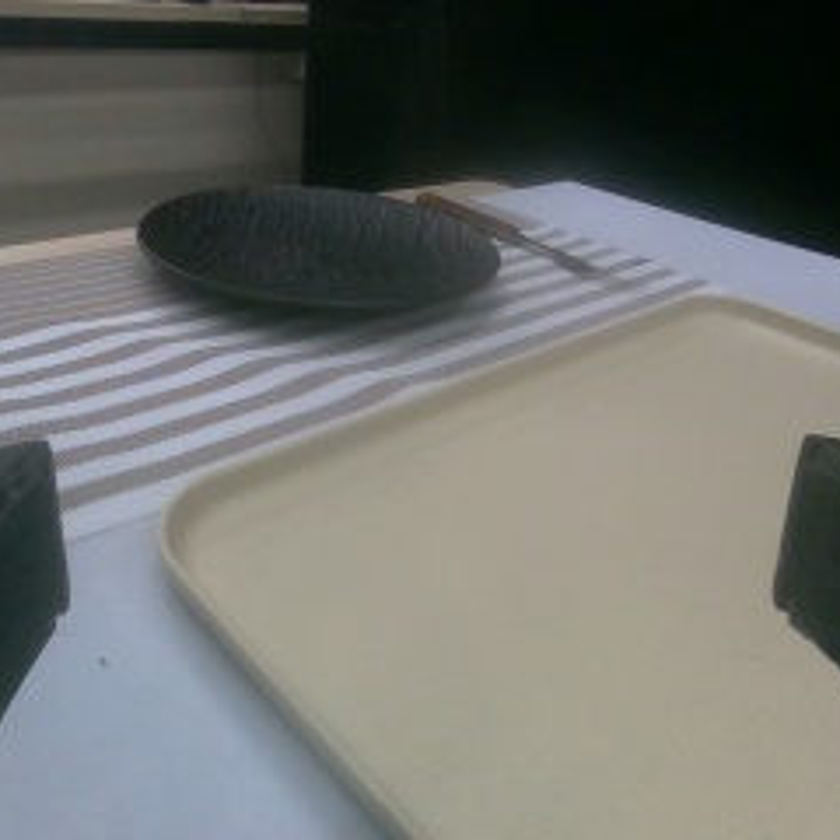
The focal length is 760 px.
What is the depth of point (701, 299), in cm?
43.6
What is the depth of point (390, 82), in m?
1.64
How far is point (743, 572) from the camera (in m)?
0.25
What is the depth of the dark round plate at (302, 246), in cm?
43.1
